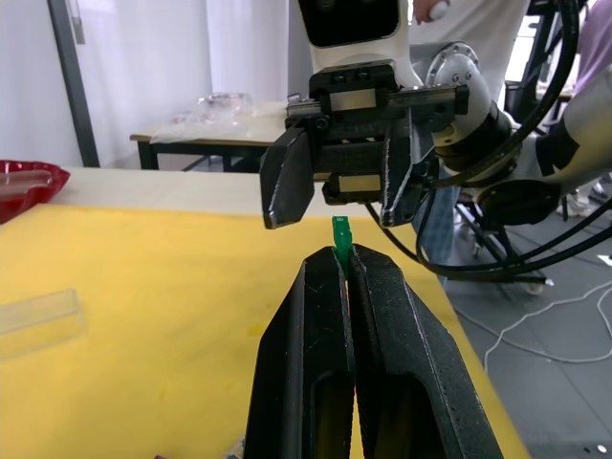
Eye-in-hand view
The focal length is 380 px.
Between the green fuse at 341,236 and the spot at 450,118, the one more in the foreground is the green fuse at 341,236.
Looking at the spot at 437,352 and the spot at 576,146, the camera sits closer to the spot at 437,352.
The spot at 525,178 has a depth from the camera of 31 centimeters.
